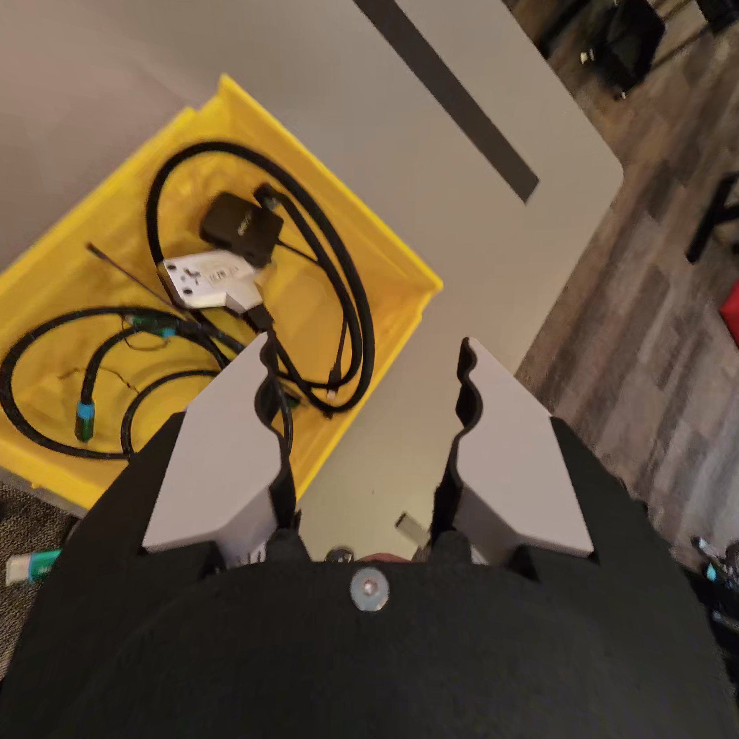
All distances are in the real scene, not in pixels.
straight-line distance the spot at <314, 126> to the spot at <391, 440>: 0.348 m
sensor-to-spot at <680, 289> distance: 1.690 m
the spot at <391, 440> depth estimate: 0.365 m
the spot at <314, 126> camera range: 0.339 m
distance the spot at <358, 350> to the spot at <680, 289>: 2.229 m
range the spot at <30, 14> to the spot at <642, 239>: 2.126 m
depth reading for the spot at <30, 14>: 0.258 m
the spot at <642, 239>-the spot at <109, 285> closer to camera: the spot at <109, 285>
